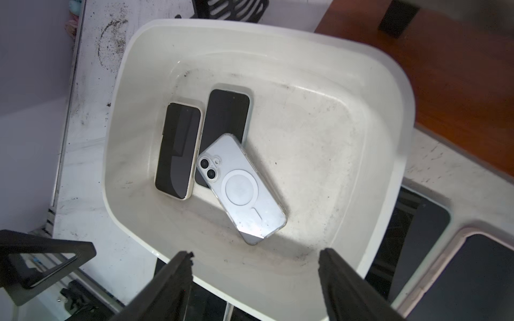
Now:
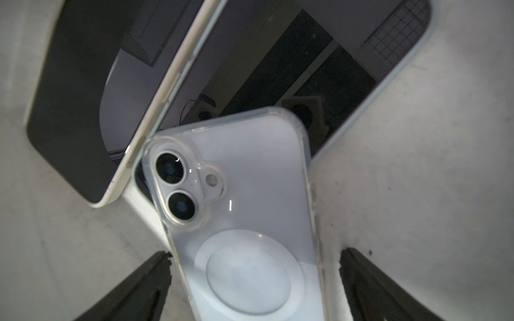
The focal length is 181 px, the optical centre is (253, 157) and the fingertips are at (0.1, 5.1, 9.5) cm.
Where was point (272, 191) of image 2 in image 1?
[236, 158]
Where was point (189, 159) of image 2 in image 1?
[209, 158]
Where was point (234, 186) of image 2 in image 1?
[224, 160]
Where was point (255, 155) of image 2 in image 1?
[228, 150]
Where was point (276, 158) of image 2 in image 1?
[233, 149]
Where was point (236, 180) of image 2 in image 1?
[224, 158]
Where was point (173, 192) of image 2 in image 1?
[207, 170]
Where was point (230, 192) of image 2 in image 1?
[223, 162]
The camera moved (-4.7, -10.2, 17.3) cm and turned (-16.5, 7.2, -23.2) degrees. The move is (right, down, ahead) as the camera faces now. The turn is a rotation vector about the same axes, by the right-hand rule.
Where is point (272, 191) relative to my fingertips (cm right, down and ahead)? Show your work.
In image 1: (236, 158)
Lens distortion: small
Without the rotation = (236, 158) rotated by (16.5, -7.2, 23.2) degrees = (224, 93)
Shift in y = 93 - 191 = -98 px
Pixels from centre = 93 - 157 = -64 px
Depth = (focal length · move down - pixels from centre · move ahead) / shift = (181 · (-10.2) - (-64) · 17.3) / (-98) = (-1846.2 - (-1107.2)) / (-98) = -739 / (-98) = 7.5 cm
Right of the camera = (x - centre x) · depth / focal length = (272 - 253) · 7.5 / 181 = 0.8 cm
Down from the camera = (y - centre y) · depth / focal length = (191 - 157) · 7.5 / 181 = 1.4 cm
Offset = (right, down, depth) - fingertips = (0.8, 1.4, 7.5) - (0.1, 5.1, 9.5) = (0.7, -3.7, -2.0) cm
Between the fingers? no
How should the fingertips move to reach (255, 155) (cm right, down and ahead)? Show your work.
In image 1: (228, 150)
Lens distortion: small
Without the rotation = (228, 150) rotated by (16.5, -7.2, 23.2) degrees = (219, 81)
Shift in y = 81 - 155 = -74 px
Pixels from centre = 81 - 157 = -76 px
Depth = (focal length · move down - pixels from centre · move ahead) / shift = (181 · (-10.2) - (-76) · 17.3) / (-74) = (-1846.2 - (-1314.8)) / (-74) = -531.4 / (-74) = 7.2 cm
Right of the camera = (x - centre x) · depth / focal length = (255 - 253) · 7.2 / 181 = 0.1 cm
Down from the camera = (y - centre y) · depth / focal length = (155 - 157) · 7.2 / 181 = -0.1 cm
Offset = (right, down, depth) - fingertips = (0.1, -0.1, 7.2) - (0.1, 5.1, 9.5) = (0.0, -5.2, -2.3) cm
Between the fingers? no
